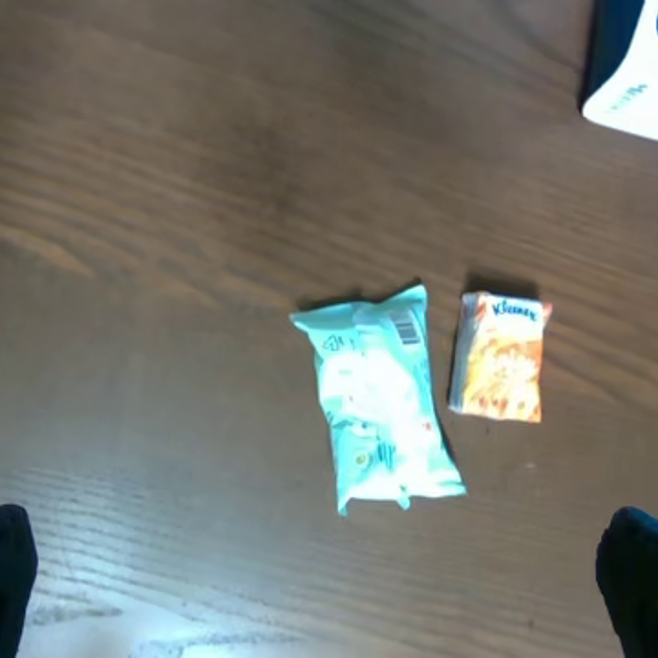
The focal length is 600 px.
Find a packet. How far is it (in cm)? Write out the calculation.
Position in the image: (501, 320)
Edge pixels: (493, 417), (510, 299)
Span in pixels = sqrt((510 - 493)**2 + (417 - 299)**2) = 119 px
True span ~ 7.0 cm
Distance from the camera = focal length * true span / span in pixels = 600 * 7.0 / 119 = 35.3 cm
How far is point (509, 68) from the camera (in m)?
0.395
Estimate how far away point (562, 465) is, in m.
0.387
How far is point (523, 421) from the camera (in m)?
0.384
